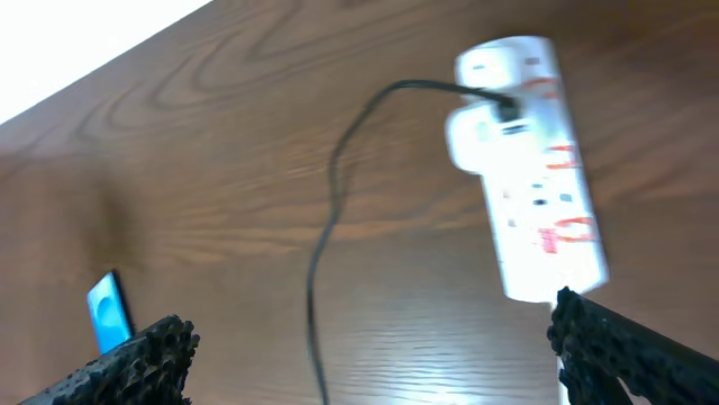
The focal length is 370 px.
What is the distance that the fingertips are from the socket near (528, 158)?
22.9 centimetres
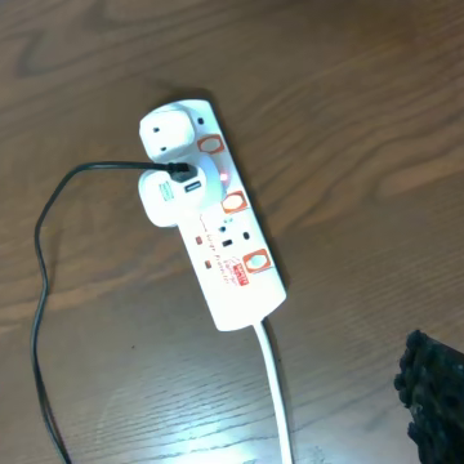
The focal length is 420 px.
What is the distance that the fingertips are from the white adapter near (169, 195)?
25.3 centimetres
